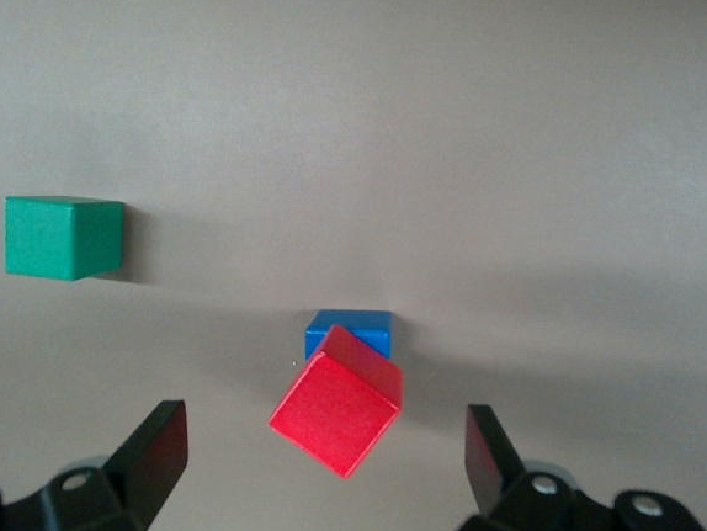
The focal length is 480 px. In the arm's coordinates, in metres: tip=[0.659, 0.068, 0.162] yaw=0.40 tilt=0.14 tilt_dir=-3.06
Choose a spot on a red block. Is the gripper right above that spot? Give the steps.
Red block: at (338, 413)
Going straight down, the gripper lands at: (369, 328)
Offset right in the picture ~ -0.010 m
Offset up in the picture ~ -0.028 m
Picture right, in the arm's axes = (cos(yaw), sin(yaw)) = (cos(0.40), sin(0.40)) = (0.921, 0.389)
Picture up, in the arm's axes = (-sin(yaw), cos(yaw)) = (-0.389, 0.921)
Move = offset right * picture right + offset up * picture up = -0.010 * (0.921, 0.389) + (-0.028) * (-0.389, 0.921) = (0.002, -0.030) m
Goal = tip + move = (0.659, 0.068) + (0.002, -0.030) = (0.661, 0.038) m
Length of the move = sqrt(0.002**2 + (-0.030)**2) = 0.030 m
Lined up (within 0.02 m)? 0.030 >= 0.02, so no
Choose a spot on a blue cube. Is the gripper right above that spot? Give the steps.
Blue cube: at (350, 329)
Going straight down, the gripper lands at: (369, 328)
Offset right in the picture ~ -0.011 m
Offset up in the picture ~ -0.001 m
Picture right, in the arm's axes = (cos(yaw), sin(yaw)) = (cos(0.40), sin(0.40)) = (0.921, 0.389)
Picture up, in the arm's axes = (-sin(yaw), cos(yaw)) = (-0.389, 0.921)
Move = offset right * picture right + offset up * picture up = -0.011 * (0.921, 0.389) + (-0.001) * (-0.389, 0.921) = (-0.010, -0.005) m
Goal = tip + move = (0.659, 0.068) + (-0.010, -0.005) = (0.649, 0.063) m
Length of the move = sqrt((-0.010)**2 + (-0.005)**2) = 0.011 m
Lined up (within 0.02 m)? 0.011 < 0.02, so yes
